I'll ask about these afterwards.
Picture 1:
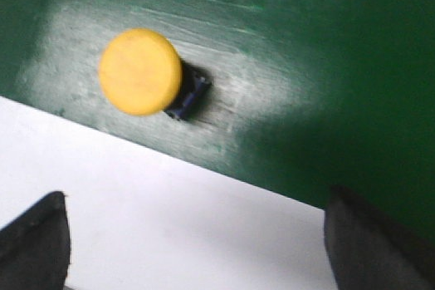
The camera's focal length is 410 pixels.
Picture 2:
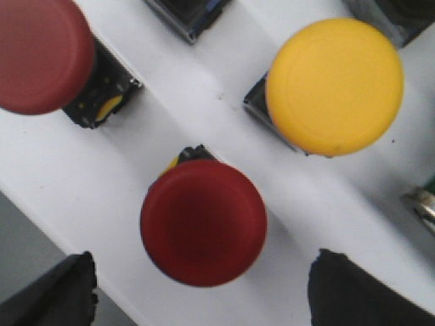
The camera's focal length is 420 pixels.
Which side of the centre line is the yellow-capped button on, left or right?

right

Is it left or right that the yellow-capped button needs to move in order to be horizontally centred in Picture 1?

right

